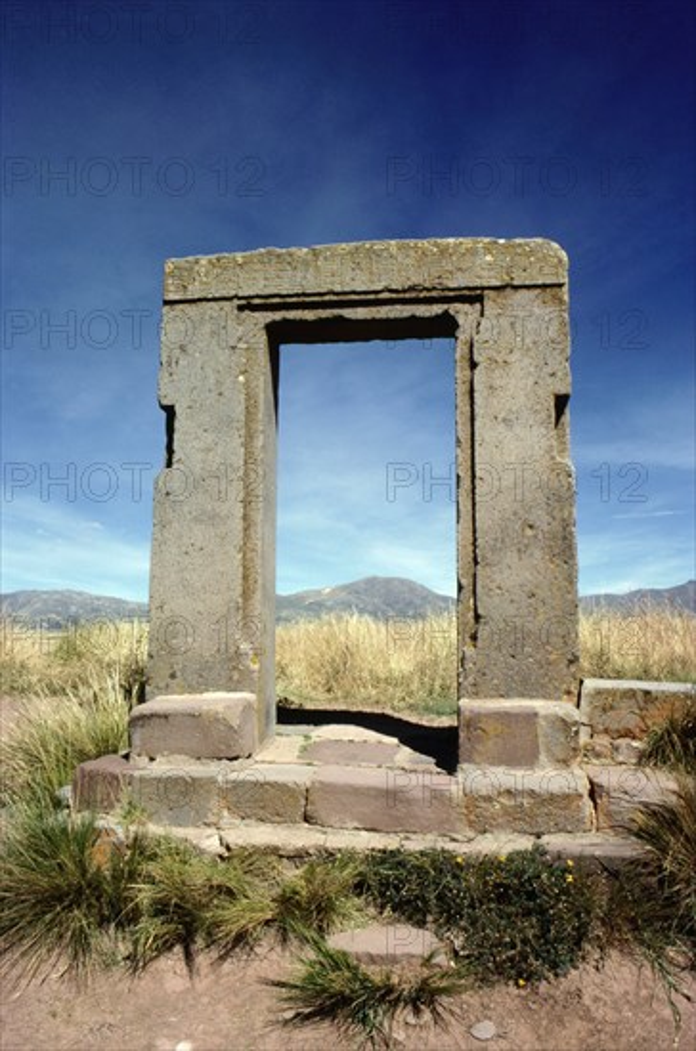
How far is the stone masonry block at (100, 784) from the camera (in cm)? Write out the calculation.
Endpoints: (101, 757), (101, 813)
Physical span: about 29.6 cm
Apparent span = 813 - 757 = 56 px
Focal length: about 740 px
Depth = focal length * physical span / apparent span = 740 * 29.6 / 56 = 391.1 cm
